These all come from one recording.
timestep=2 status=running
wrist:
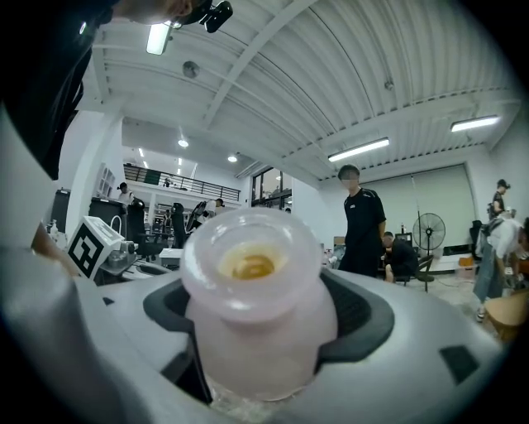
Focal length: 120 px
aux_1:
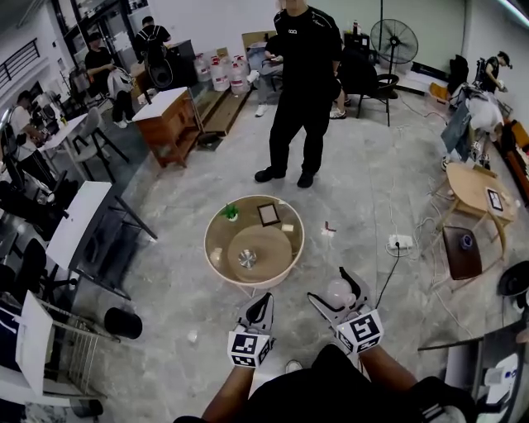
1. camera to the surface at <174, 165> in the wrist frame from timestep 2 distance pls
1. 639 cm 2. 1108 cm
1
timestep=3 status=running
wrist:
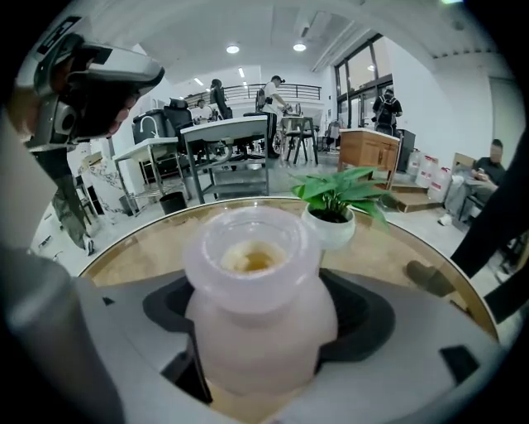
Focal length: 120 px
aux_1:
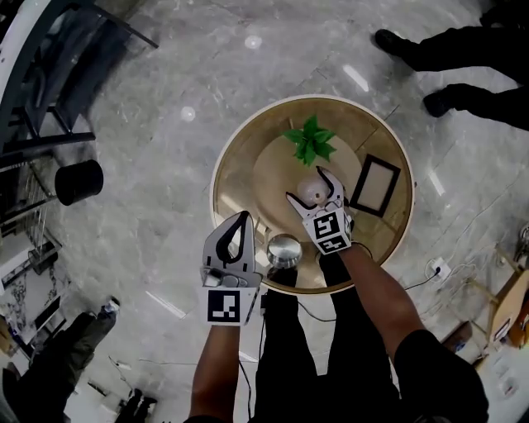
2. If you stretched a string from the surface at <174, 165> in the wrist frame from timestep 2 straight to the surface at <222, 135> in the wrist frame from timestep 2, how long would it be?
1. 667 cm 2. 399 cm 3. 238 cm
1
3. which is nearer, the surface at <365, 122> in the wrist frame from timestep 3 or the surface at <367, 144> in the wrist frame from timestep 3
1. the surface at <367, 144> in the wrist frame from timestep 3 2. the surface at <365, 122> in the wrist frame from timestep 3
1
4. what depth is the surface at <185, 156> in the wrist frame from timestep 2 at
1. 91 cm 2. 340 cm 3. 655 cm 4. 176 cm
3
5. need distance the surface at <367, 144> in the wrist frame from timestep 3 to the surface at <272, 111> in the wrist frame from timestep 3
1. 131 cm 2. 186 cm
2
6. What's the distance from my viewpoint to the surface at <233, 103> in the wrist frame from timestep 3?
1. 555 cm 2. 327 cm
1
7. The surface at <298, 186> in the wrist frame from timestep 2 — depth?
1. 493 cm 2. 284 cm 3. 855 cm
1
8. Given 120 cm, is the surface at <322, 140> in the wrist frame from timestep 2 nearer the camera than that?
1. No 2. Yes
1
